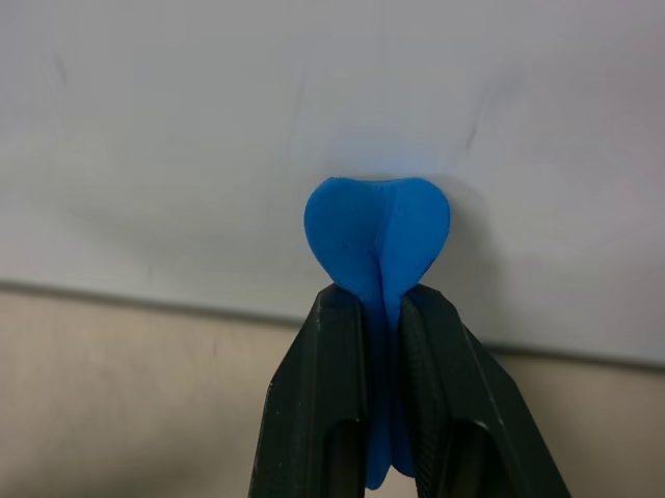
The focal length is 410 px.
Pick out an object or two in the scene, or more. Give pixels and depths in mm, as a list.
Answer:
- blue eraser [376,240]: 89 mm

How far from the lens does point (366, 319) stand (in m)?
0.086

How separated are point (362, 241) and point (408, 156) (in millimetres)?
26

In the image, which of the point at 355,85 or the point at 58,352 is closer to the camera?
the point at 355,85

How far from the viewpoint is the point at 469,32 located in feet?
0.247

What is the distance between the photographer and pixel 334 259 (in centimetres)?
8.8

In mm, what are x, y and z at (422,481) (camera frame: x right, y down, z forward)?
(16, 40, 70)

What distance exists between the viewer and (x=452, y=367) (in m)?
0.066

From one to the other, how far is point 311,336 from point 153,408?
0.114m

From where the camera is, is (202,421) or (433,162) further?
(202,421)

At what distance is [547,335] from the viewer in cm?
13.1

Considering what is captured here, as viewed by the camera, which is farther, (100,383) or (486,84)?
(100,383)

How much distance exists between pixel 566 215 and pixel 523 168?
1.8 centimetres

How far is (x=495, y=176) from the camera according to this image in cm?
9.7

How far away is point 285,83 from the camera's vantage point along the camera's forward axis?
9.0 cm

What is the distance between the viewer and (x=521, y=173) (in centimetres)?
9.5

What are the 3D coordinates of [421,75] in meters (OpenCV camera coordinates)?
(0.019, -0.036, 0.083)

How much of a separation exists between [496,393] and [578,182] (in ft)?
0.188
